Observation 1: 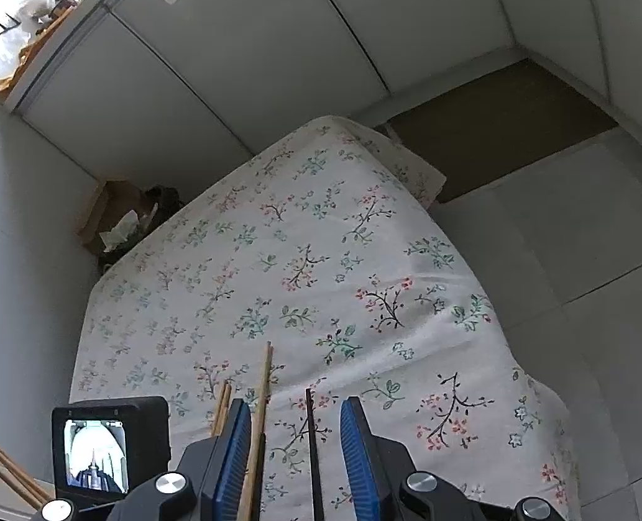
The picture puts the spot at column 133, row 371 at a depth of 45.6 cm.
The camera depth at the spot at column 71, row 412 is 18.9 cm.
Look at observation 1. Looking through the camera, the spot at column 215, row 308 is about 43.3 cm away.
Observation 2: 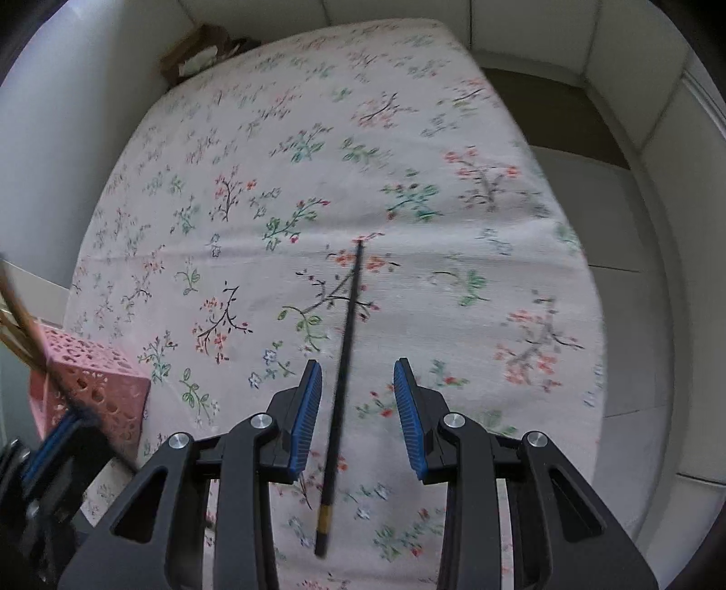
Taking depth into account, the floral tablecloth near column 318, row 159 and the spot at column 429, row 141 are 8.7 cm apart.
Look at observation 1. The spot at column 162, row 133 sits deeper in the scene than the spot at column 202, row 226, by 37.1 cm.
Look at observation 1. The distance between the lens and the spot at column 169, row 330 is 45.9 cm.
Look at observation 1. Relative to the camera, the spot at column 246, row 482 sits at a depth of 27.7 cm.
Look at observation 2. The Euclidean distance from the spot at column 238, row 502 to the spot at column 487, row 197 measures 19.4 cm.
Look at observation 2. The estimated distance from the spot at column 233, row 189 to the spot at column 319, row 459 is 21.7 cm.
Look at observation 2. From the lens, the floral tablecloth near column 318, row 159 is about 19.8 cm away.
